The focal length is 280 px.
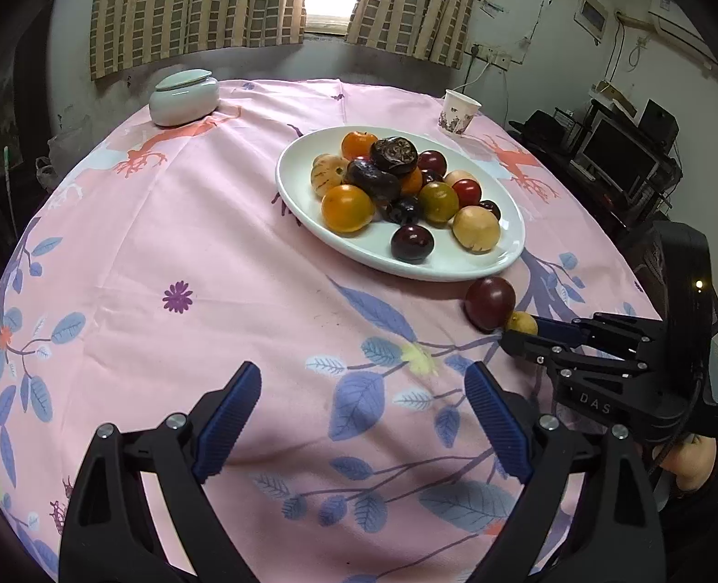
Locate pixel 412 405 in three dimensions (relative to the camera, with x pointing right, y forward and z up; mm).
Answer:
(32, 156, -68)

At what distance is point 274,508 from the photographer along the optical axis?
10.9 centimetres

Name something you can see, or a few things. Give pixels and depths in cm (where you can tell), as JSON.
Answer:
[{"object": "paper cup", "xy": [459, 112], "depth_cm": 41.0}, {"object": "small yellow fruit", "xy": [522, 322], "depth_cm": 18.5}, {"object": "white plate", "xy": [289, 179]}, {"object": "lidded pale ceramic jar", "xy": [183, 96], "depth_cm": 31.2}, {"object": "large dark red fruit", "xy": [490, 303], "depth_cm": 18.0}]

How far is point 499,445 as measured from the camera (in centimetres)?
8.0

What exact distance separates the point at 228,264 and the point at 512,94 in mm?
1496

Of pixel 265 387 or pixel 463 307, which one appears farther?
pixel 463 307

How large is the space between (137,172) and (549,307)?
19.64 inches

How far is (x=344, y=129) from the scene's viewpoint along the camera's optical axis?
30.6 cm

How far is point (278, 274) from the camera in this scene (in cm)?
19.8

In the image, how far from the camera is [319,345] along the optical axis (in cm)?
17.1

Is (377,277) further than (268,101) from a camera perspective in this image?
No

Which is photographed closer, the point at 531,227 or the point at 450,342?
the point at 450,342

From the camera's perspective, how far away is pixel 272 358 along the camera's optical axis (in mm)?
160

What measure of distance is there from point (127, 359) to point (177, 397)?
0.161 ft

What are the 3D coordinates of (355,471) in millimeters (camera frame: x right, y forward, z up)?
(-2, 128, -96)

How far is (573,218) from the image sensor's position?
33.9cm

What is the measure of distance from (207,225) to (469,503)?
11.11 inches

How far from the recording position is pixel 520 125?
1022 millimetres
